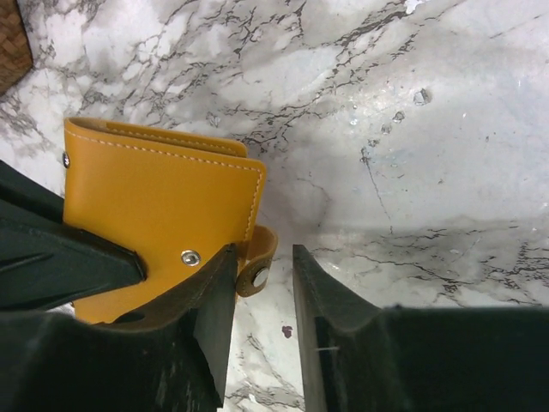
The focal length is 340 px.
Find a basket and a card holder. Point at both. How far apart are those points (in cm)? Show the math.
Basket: pixel (15, 57), depth ≈ 30.7 cm
Card holder: pixel (174, 196), depth ≈ 13.6 cm
Difference across the image ≈ 24.0 cm
Depth difference = 30.7 − 13.6 = 17.1 cm
Total distance = √(difference across the image² + depth difference²) = √(24.0² + 17.1²) = 29.5 cm
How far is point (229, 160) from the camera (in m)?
0.132
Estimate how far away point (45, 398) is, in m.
0.034
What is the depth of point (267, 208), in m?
0.201
